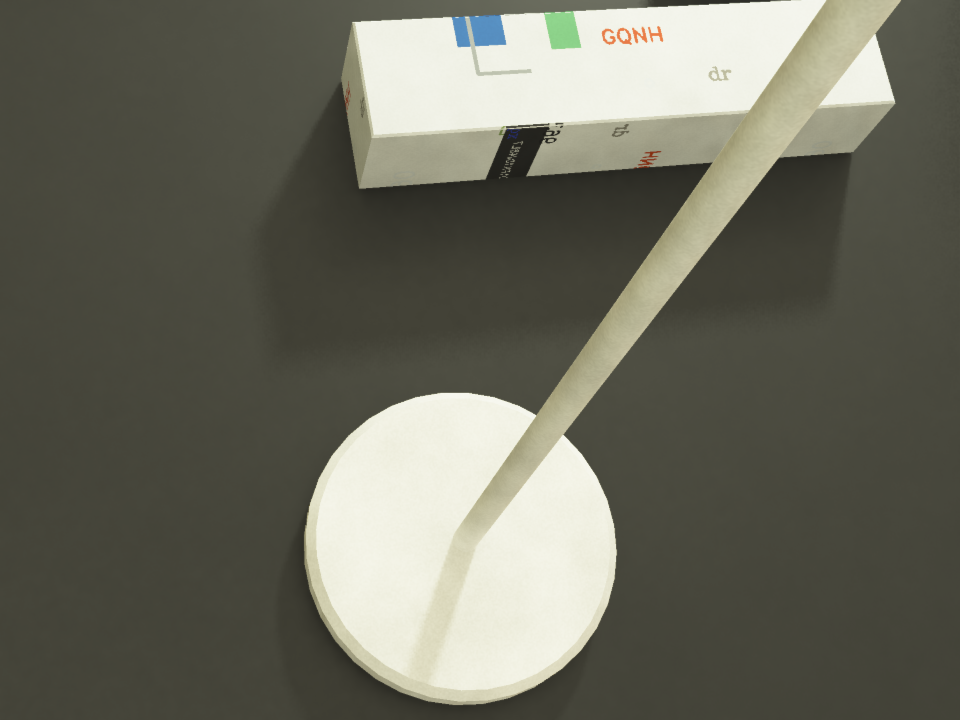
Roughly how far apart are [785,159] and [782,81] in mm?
365

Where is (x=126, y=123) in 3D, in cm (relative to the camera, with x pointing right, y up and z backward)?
(-12.4, 8.3, -53.7)

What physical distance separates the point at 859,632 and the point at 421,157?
0.723 feet

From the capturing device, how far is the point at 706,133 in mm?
550

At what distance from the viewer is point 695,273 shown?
55.8 cm

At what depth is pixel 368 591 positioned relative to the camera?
481 millimetres

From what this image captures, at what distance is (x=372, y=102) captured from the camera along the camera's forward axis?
20.21 inches

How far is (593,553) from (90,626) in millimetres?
160

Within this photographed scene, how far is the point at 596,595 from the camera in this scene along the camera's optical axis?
0.495m

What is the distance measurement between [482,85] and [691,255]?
260 millimetres

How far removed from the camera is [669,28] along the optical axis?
1.791ft

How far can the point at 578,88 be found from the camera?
0.530 metres

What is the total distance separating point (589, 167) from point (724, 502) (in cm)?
13.1

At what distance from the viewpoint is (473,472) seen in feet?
1.645

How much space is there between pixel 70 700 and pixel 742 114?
0.298 meters

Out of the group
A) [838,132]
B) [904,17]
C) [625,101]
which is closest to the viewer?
[625,101]

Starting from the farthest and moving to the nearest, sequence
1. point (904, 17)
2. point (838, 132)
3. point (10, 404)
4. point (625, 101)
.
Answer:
1. point (904, 17)
2. point (838, 132)
3. point (625, 101)
4. point (10, 404)

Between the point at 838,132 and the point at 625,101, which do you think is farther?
the point at 838,132

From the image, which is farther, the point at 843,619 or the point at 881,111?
the point at 881,111

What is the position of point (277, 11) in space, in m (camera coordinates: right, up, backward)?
(-0.074, 0.128, -0.564)

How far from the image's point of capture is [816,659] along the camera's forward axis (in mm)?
516

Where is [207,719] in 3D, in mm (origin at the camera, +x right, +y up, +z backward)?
(-84, -111, -473)
